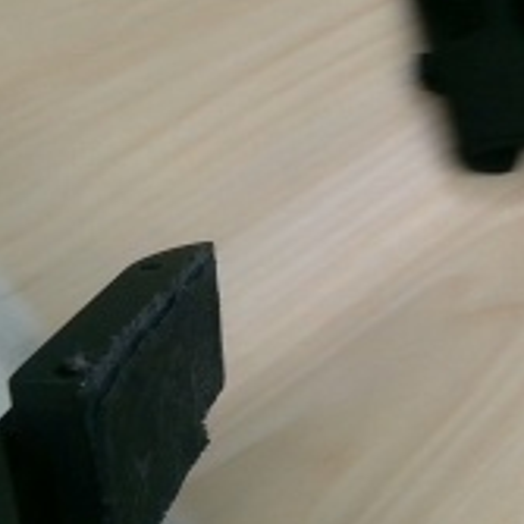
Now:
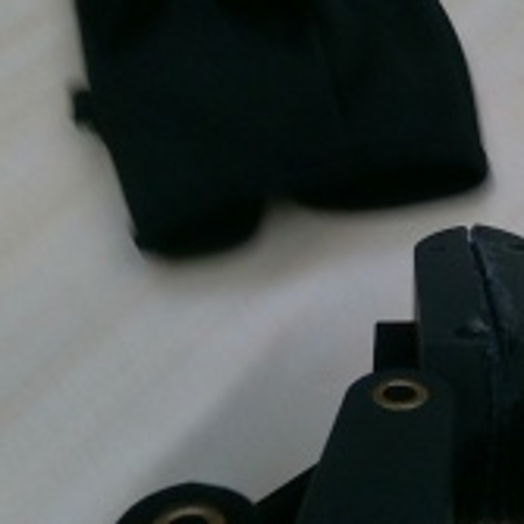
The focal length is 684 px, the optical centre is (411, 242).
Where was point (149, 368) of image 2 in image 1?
[450, 229]
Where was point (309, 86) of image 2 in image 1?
out of view
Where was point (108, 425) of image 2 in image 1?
[427, 254]
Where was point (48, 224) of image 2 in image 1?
[391, 133]
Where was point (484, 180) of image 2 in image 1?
out of view
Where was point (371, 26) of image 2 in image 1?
out of view
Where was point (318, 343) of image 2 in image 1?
out of view
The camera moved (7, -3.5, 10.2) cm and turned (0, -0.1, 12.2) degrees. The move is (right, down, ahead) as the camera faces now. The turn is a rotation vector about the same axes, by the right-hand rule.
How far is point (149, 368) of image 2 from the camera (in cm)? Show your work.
Match in image 1: (450, 229)
Lens distortion: small
Without the rotation = (450, 229) rotated by (0, 0.1, -12.2) degrees = (448, 221)
Disparity in x = 448 - 149 = 299 px
Pixels from centre = 448 - 411 = 37 px
Depth = (focal length · move right - pixels from centre · move ahead) / disparity = (684 · 7 - 37 · 10.2) / 299 = (4788 - 377.4) / 299 = 4410.6 / 299 = 14.8 cm
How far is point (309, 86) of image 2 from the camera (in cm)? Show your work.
Match in image 1: out of view, so can't triangulate
Depth by eye ≈ 15.8 cm
